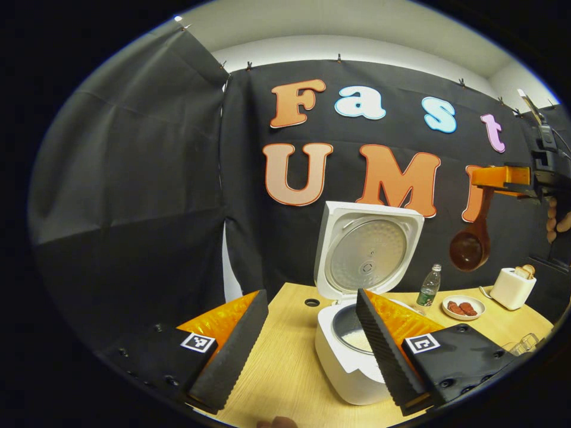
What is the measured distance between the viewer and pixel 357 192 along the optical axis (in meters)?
0.738

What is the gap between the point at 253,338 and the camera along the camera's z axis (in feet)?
0.329

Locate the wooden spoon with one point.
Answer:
[470, 247]

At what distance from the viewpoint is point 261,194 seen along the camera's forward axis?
0.934m

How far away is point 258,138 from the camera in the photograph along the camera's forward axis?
0.889 metres

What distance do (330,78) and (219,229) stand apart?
3.435 feet

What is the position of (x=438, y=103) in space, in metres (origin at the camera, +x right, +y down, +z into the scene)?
(0.713, -0.632, 0.537)

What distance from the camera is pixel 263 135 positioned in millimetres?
873

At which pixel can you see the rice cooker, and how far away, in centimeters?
(345, 356), 20.3 centimeters

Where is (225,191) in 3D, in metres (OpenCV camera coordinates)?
(-0.315, -0.130, 0.947)

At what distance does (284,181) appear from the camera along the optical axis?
2.796 ft

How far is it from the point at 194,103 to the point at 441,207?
1219 millimetres

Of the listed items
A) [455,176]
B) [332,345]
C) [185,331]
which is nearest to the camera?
[185,331]

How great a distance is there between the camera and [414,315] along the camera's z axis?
0.078 meters

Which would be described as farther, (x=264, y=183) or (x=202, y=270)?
(x=264, y=183)

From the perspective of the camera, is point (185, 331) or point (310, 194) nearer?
point (185, 331)

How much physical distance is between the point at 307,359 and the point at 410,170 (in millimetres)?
830

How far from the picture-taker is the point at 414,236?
13.63 inches

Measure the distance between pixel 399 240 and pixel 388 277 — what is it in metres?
0.112
